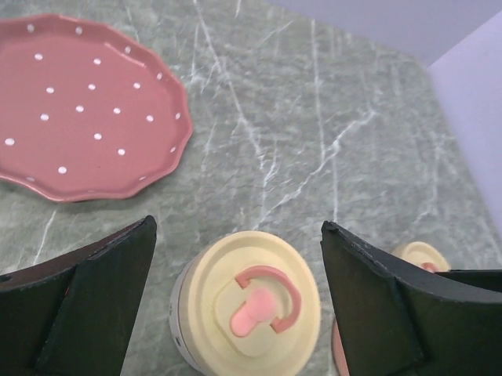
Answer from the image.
<question>How far does the spot at (294, 11) lie from the point of view of this shot? Measure in cm.</question>
<answer>about 54.4 cm</answer>
<question>If I'm looking through this camera, how far away is the lidded pot at (248, 304)? Measure in cm.</question>
<answer>about 22.9 cm</answer>
<question>Would you say the plate at (79, 117) lies more than 60 cm from where the camera is?</question>
<answer>no</answer>
<question>From where this photo was taken, how far away is the spot at (374, 19)? Measure in cm.</question>
<answer>about 59.9 cm</answer>
